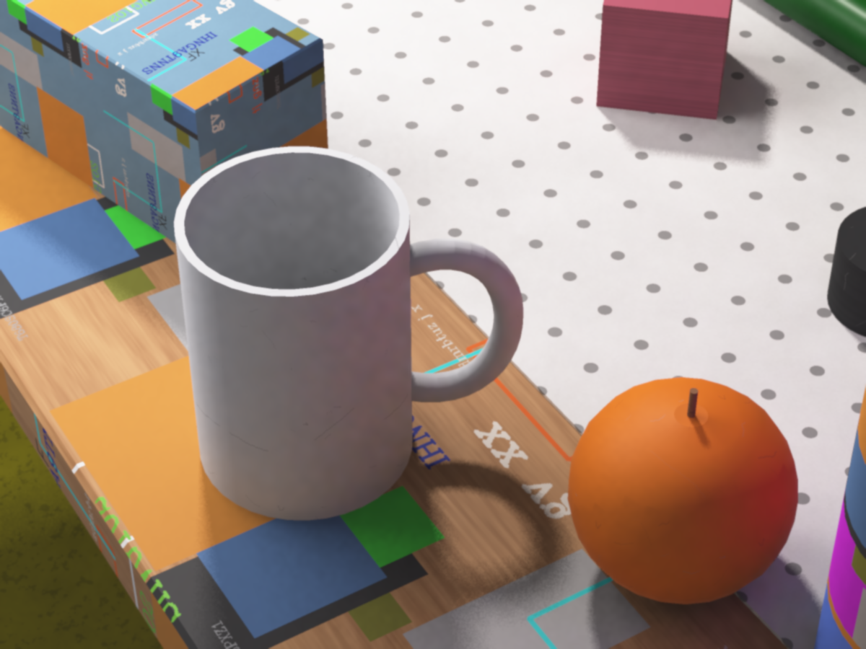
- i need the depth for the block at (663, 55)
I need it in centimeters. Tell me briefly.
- 81.2 centimeters or so.
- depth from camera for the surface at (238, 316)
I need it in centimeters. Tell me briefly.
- The depth is 61.2 centimeters.
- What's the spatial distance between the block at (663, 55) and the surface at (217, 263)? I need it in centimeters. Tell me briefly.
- Straight line: 23.4 centimeters.
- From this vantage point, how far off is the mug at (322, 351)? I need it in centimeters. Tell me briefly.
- It's 61.9 centimeters away.
